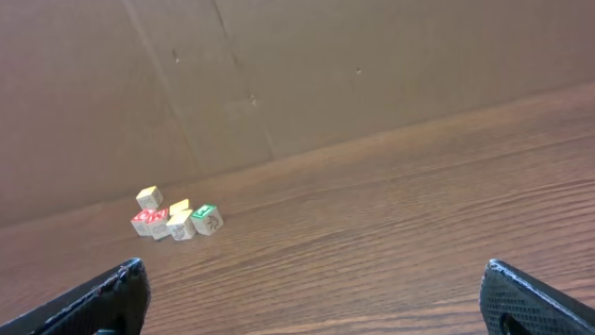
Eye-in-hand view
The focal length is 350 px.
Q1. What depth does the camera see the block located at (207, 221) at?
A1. Somewhere near 48.2 cm.

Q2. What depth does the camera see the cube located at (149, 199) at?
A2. Somewhere near 60.7 cm.

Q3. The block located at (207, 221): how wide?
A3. Approximately 3.8 cm.

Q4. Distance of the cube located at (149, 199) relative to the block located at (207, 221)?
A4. About 19.0 cm, straight-line.

